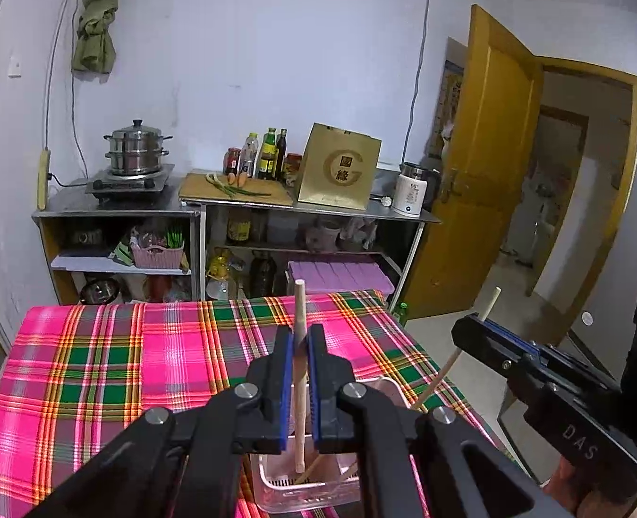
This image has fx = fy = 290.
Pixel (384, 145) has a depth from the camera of five feet.
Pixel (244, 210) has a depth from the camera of five feet.
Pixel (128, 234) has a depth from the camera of three feet.
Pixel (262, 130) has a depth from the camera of four feet.
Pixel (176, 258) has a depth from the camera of three feet.
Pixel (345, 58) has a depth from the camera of four feet.
